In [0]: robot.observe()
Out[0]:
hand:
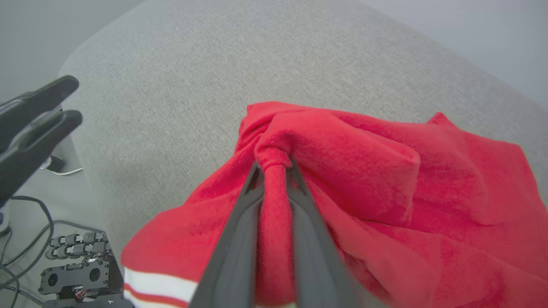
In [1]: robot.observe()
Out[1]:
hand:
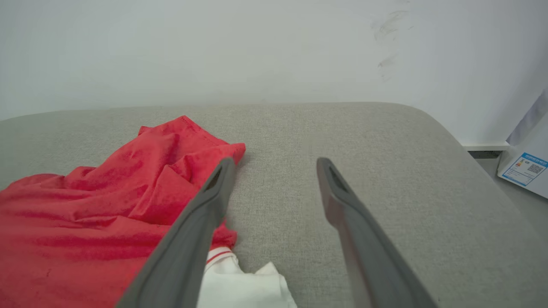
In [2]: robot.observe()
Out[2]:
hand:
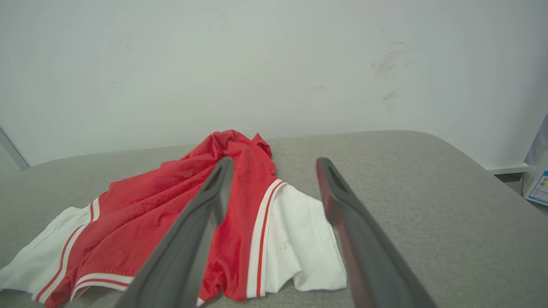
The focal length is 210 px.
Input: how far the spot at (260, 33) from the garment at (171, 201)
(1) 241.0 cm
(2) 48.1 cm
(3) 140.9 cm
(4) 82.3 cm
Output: (2) 48.1 cm
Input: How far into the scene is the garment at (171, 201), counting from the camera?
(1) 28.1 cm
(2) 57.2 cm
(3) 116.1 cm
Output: (1) 28.1 cm
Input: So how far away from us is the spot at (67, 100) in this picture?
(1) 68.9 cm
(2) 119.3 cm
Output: (1) 68.9 cm
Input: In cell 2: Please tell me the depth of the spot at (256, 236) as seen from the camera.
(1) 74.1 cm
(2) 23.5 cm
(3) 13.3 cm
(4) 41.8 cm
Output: (2) 23.5 cm
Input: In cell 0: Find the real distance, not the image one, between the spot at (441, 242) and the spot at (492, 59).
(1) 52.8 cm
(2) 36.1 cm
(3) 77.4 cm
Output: (2) 36.1 cm
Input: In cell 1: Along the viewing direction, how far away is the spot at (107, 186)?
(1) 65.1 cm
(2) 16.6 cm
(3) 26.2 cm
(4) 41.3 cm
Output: (3) 26.2 cm
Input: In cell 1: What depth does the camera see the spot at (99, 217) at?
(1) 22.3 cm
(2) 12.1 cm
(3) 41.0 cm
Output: (1) 22.3 cm
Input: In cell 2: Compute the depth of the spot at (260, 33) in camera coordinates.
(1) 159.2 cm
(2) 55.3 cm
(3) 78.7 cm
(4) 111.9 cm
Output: (2) 55.3 cm
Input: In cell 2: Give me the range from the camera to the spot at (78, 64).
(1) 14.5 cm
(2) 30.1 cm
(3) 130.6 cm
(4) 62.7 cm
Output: (4) 62.7 cm
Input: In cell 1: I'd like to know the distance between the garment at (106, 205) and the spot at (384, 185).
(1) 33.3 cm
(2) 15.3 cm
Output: (1) 33.3 cm
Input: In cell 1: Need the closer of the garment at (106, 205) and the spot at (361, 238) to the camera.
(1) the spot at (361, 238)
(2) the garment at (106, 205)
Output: (1) the spot at (361, 238)
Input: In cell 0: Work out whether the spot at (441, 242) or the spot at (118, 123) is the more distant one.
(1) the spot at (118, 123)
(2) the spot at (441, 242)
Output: (1) the spot at (118, 123)
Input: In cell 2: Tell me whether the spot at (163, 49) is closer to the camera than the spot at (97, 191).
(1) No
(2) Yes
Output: (1) No
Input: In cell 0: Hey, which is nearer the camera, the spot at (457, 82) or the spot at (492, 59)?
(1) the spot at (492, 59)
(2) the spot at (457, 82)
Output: (2) the spot at (457, 82)
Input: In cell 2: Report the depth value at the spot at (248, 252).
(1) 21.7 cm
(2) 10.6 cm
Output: (1) 21.7 cm
